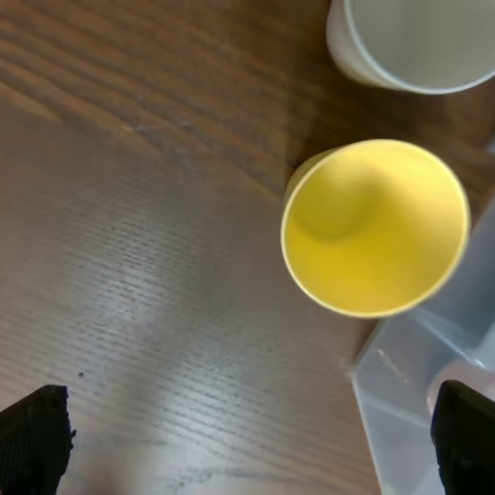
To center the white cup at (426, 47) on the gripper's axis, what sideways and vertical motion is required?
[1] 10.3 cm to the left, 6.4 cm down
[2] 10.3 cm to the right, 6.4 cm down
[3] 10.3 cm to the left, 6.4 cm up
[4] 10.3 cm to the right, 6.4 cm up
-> [4] 10.3 cm to the right, 6.4 cm up
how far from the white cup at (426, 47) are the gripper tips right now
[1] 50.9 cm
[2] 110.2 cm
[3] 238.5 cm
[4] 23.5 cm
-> [4] 23.5 cm
